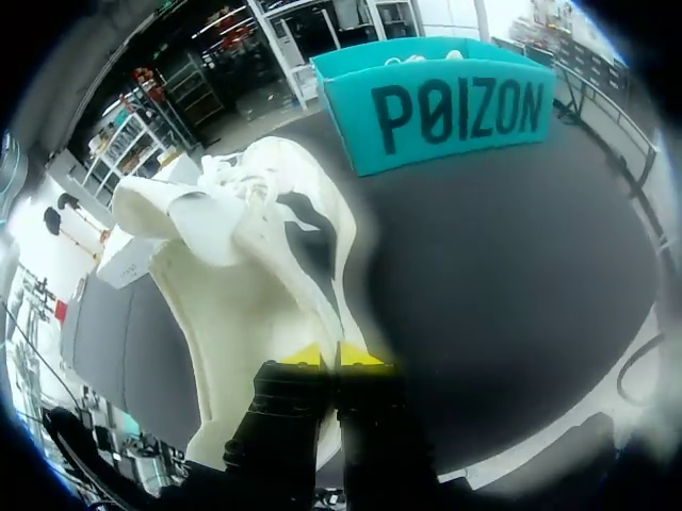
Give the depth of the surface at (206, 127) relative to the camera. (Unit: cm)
around 377.1 cm
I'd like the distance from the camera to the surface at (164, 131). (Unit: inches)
around 89.2 in
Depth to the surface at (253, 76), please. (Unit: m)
around 3.078 m
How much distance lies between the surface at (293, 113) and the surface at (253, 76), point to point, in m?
around 2.106 m
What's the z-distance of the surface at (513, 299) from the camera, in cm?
around 17.6 cm
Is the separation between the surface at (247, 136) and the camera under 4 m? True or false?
true
